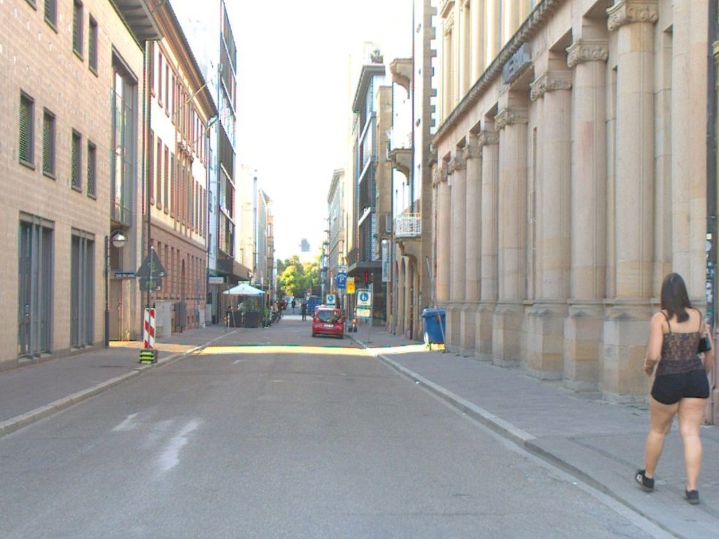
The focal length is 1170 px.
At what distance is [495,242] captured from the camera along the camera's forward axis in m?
31.8

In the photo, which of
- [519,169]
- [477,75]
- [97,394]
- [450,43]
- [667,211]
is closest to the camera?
[667,211]

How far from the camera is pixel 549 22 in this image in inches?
934

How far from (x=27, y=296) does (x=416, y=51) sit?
91.9 ft

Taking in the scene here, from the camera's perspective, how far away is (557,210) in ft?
77.5

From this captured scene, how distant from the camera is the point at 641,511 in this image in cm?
841

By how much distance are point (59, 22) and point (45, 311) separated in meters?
7.19

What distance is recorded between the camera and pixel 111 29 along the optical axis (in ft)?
127

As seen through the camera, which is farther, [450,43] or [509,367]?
[450,43]

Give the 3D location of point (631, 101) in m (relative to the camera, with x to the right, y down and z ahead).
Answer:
(4.15, -2.45, 18.02)

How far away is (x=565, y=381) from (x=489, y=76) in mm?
11578

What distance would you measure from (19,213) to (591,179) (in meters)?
12.9

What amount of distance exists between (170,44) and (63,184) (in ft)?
83.5

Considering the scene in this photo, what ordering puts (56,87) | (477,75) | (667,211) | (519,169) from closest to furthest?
(667,211) → (519,169) → (56,87) → (477,75)

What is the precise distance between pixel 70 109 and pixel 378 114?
34.8 meters

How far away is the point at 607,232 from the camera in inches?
818

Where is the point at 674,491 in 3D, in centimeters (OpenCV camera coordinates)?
(243, 163, 906)

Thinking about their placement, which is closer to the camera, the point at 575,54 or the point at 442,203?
the point at 575,54

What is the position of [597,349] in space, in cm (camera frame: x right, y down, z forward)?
(417, 135, 2059)

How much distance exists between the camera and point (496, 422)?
607 inches

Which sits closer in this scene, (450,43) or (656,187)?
(656,187)

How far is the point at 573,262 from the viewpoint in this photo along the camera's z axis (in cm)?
2360

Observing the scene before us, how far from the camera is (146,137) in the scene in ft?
156
